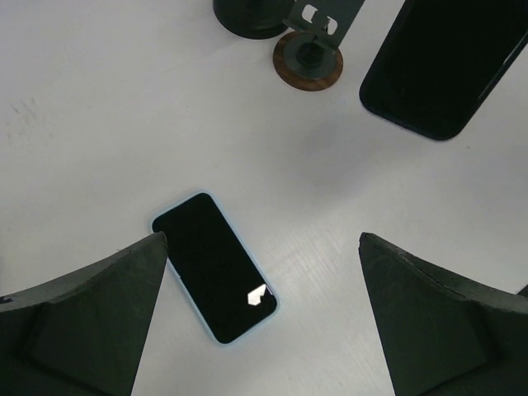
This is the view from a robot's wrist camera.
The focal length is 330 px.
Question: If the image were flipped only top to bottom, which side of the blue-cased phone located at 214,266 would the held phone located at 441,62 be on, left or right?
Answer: right

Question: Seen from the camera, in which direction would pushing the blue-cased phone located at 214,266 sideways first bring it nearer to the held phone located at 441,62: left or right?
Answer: right

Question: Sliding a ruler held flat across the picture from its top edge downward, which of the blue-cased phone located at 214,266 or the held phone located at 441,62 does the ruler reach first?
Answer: the held phone

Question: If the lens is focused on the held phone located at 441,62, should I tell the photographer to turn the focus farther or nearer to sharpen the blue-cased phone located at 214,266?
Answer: farther

